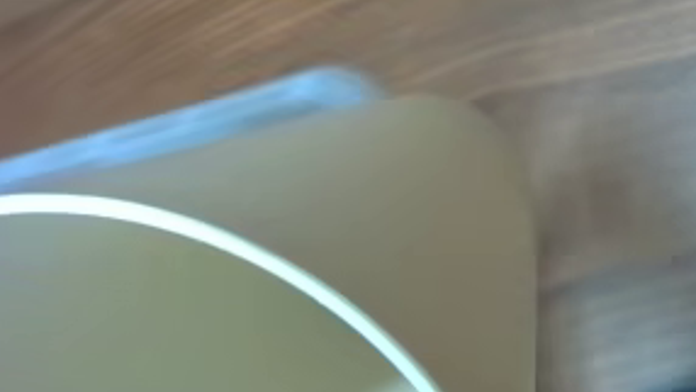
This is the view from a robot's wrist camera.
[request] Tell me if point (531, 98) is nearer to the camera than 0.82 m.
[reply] Yes.
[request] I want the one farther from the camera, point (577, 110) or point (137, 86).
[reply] Point (137, 86), it's more distant.
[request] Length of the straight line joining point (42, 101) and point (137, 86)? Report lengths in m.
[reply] Best guess: 0.090 m.
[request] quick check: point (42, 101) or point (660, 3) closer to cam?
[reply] Point (660, 3) is nearer the lens.
